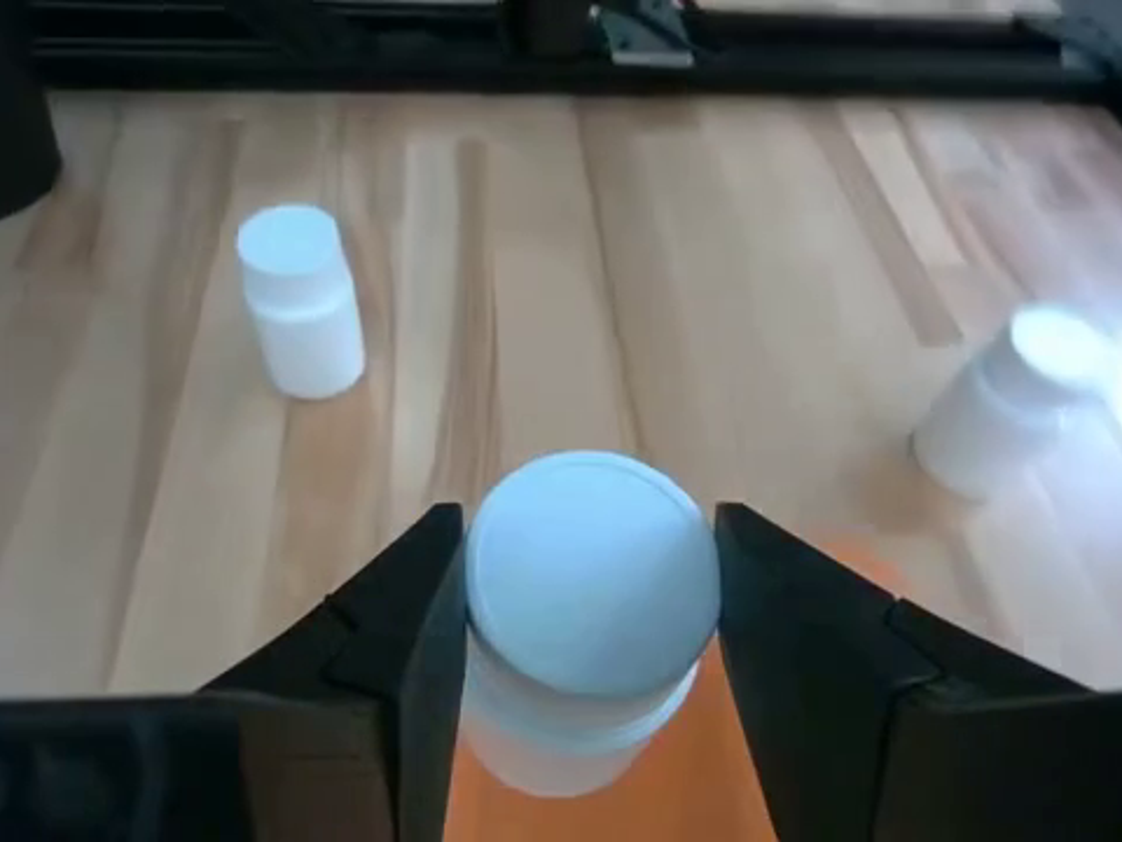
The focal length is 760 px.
1. Sliding the white bottle at pixel (295,272) straight sideways in the image until it meets the cap at pixel (592,564), which direction would it travel: left or right?
right
2. If the white bottle at pixel (295,272) were perfectly sharp in this shot, would any blur on the cap at pixel (592,564) come from it being in front of the focus or behind the focus?
in front of the focus
3. If you cropped rows off the top of the photo one at a time, which of the cap at pixel (592,564) or the white bottle at pixel (295,272) would disappear first?
the white bottle
4. If the camera pans right, will the white bottle at pixel (295,272) drift toward the middle of the frame?
no
